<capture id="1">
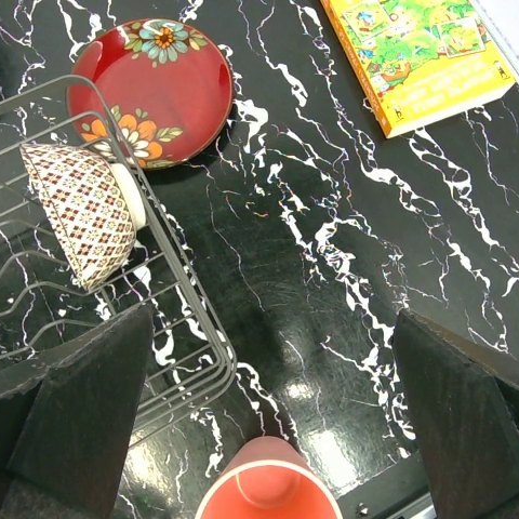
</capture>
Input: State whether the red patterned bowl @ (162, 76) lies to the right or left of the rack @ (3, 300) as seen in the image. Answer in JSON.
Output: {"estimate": "right"}
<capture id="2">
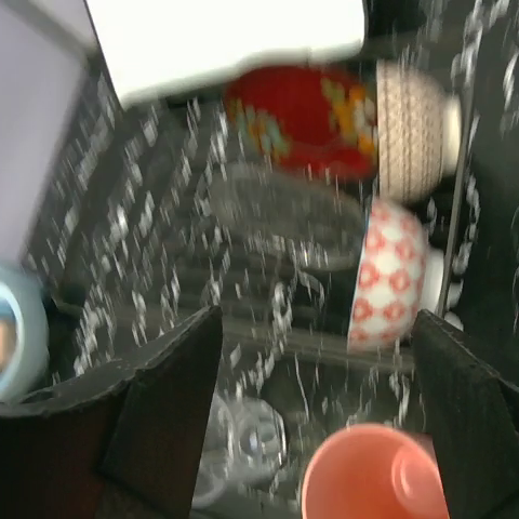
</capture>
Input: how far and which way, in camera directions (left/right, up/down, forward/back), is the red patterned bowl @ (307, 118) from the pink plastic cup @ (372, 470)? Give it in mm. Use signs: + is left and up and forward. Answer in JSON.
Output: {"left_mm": 50, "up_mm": 285, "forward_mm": 77}
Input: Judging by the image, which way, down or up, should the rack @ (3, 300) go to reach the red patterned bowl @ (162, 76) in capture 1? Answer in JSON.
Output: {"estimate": "up"}
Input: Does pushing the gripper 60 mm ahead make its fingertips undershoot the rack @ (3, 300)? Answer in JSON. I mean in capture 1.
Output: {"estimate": true}
